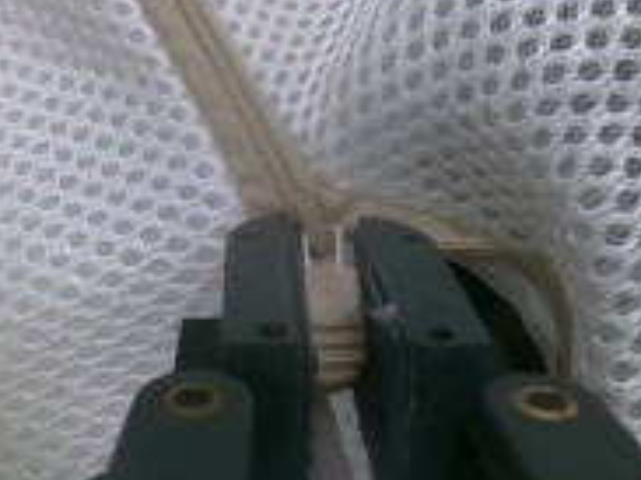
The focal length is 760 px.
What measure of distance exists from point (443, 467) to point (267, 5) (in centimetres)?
8.5

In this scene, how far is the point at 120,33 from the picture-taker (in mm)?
118

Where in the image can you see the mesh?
[635, 78]

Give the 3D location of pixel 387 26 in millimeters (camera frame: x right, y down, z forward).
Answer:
(10, -33, 117)

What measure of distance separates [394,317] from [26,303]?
0.060 meters

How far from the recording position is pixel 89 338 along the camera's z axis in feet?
0.370

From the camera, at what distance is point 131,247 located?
115 mm

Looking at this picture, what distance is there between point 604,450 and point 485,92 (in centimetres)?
5.3

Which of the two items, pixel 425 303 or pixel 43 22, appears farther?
pixel 43 22

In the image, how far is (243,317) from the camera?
8.0cm

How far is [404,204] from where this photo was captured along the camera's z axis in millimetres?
123

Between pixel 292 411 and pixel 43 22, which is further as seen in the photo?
pixel 43 22

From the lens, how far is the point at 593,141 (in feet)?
0.321

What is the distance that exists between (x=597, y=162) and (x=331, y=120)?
41 millimetres

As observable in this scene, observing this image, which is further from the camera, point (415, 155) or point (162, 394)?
point (415, 155)

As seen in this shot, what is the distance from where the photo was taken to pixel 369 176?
0.121m

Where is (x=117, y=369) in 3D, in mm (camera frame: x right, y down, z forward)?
(-31, 20, 115)

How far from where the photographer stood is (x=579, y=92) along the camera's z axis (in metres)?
0.098
